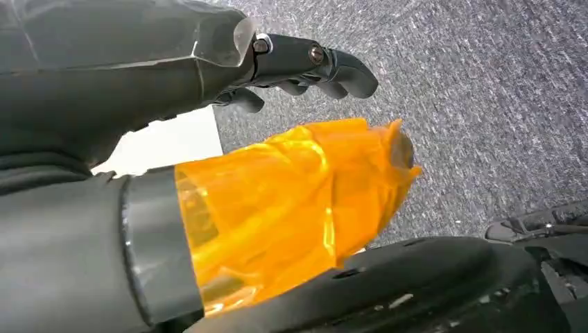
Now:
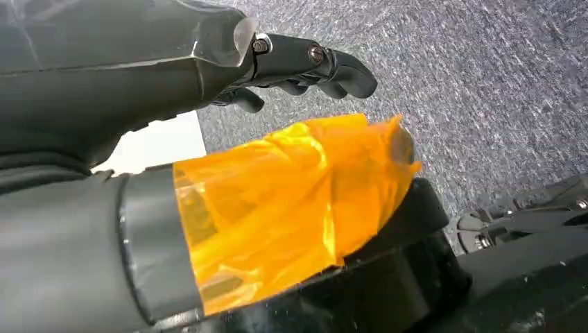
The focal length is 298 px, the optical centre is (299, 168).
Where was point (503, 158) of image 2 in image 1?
[542, 165]
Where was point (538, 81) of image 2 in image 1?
[587, 81]
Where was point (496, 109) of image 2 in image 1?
[536, 111]
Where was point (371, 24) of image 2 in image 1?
[398, 15]
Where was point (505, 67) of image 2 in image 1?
[549, 65]
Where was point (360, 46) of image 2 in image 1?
[385, 38]
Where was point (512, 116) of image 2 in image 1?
[554, 119]
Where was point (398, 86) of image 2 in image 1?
[425, 82]
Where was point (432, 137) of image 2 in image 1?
[461, 139]
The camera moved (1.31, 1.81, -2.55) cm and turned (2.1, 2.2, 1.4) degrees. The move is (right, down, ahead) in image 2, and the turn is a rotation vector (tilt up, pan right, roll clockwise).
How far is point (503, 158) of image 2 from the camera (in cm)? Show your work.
Same point in image 1: (542, 165)
Lens distortion: small
Corrected for the turn = (542, 165) rotated by (-2.1, -2.2, -1.4) degrees = (523, 170)
Shift in x = 523 - 503 = 20 px
Pixels from centre = 523 - 299 = 224 px
Depth = (focal length * move right - pixels from centre * move ahead) / shift = (298 * 1.31 - 224 * (-2.55)) / 20 = (390.38 - (-571.2)) / 20 = 961.58 / 20 = 48.1 cm
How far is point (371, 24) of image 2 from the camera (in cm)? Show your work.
Same point in image 1: (398, 15)
Lens distortion: small
Corrected for the turn = (398, 15) rotated by (-2.1, -2.2, -1.4) degrees = (380, 28)
Shift in x = 380 - 371 = 9 px, too small to triangulate
Depth by eye ~ 63.2 cm
